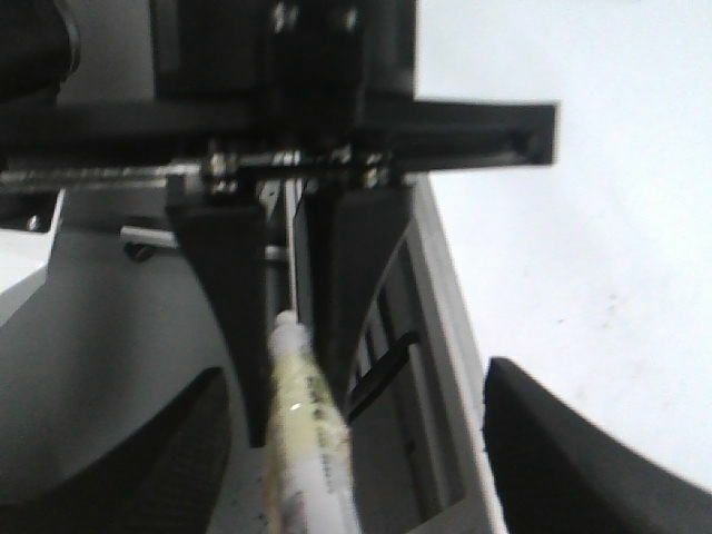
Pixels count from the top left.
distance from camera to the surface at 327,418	4.9 inches
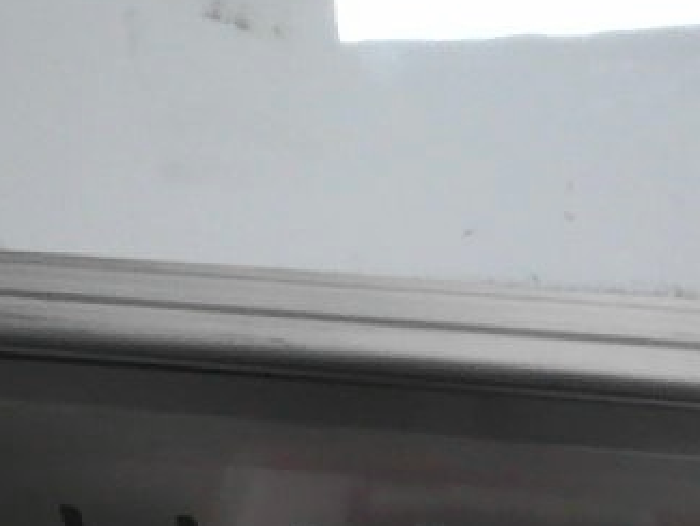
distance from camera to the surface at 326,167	9.5 inches
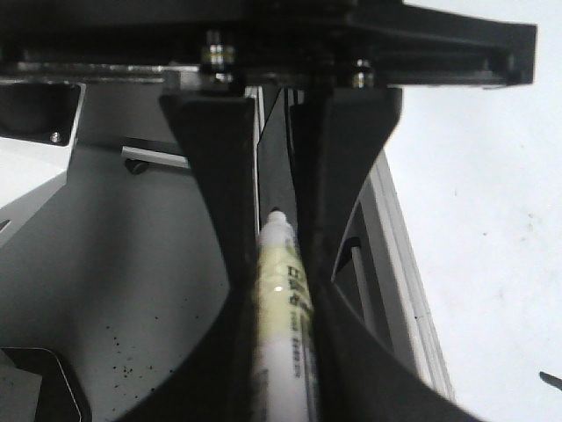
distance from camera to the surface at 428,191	13.9 inches
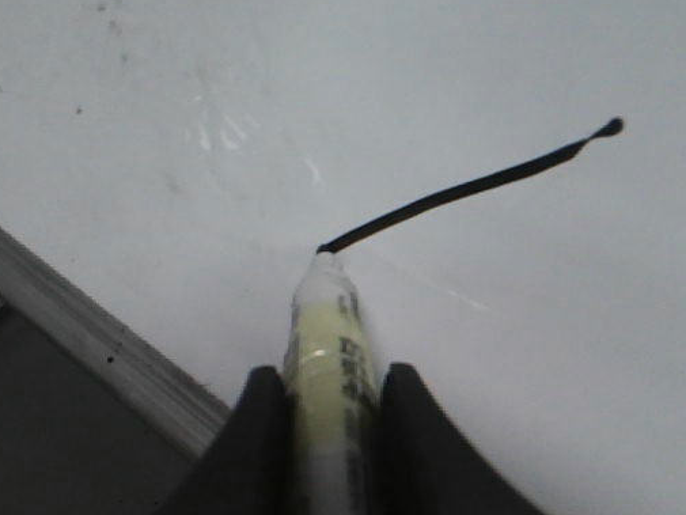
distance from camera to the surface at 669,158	5.5 inches
